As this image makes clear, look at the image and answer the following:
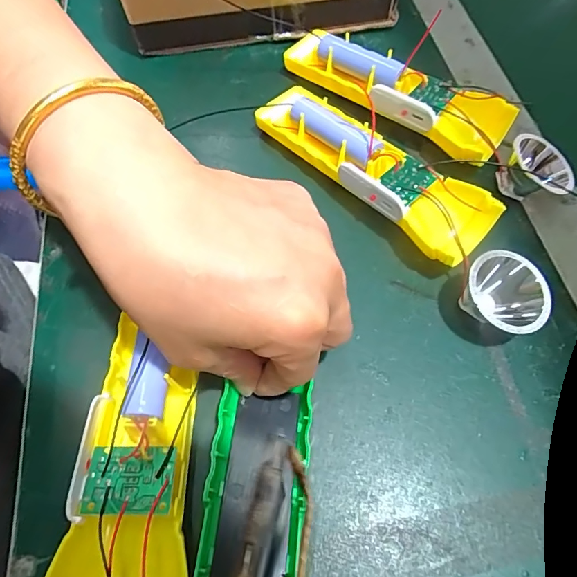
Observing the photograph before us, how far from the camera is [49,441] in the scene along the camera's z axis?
0.206 meters

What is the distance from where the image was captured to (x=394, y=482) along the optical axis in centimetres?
20.0

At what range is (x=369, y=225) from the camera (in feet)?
0.867

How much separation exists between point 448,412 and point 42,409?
205mm

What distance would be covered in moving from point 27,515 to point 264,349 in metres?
0.145

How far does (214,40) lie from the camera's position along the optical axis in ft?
1.079

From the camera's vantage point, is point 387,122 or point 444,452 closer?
point 444,452

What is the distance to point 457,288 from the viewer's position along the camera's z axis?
243mm

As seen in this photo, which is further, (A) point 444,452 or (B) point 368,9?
(B) point 368,9

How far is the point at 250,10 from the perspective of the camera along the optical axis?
1.035 feet

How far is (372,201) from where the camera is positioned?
0.247 metres

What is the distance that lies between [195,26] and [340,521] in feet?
1.132

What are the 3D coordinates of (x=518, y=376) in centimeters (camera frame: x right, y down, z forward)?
(12.2, 4.6, 22.4)

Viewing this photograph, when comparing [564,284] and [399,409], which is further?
[564,284]

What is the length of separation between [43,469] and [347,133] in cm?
24.3

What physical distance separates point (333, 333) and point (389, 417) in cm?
6.5

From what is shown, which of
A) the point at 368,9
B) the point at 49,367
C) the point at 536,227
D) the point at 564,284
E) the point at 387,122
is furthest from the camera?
the point at 368,9

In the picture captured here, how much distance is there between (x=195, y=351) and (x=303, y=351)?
1.56 inches

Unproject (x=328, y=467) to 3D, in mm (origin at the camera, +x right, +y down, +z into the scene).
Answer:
(19, 86, 203)

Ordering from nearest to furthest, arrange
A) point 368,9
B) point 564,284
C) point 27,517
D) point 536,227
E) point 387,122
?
point 27,517 < point 564,284 < point 536,227 < point 387,122 < point 368,9

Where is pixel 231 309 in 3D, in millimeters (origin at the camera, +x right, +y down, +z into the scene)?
(-19, 7, 138)

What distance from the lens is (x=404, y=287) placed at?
24.6 cm

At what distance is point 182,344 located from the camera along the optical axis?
151 millimetres
